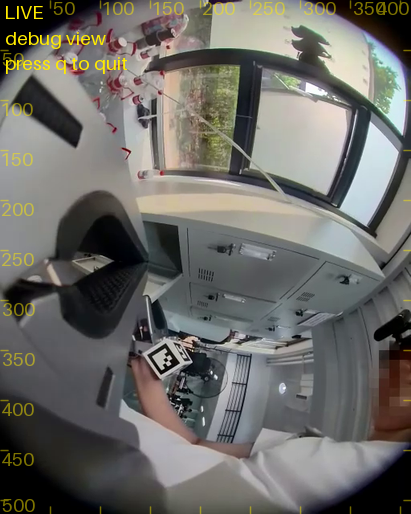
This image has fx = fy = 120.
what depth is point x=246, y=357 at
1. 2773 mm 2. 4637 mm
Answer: 2.
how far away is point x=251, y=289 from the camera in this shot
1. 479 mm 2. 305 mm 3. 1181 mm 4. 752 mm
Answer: 1.
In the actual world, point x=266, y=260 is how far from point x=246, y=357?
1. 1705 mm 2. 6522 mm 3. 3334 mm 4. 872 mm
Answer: 2.
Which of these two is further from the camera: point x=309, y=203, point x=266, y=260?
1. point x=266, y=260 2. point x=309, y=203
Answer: 2.
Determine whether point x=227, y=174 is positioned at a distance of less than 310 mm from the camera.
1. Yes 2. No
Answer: 2.
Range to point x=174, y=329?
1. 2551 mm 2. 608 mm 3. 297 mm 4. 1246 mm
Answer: 4.
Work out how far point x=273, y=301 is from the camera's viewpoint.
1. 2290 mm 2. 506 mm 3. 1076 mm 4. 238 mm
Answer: 2.
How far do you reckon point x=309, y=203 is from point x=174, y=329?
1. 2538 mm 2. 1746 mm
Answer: 2.
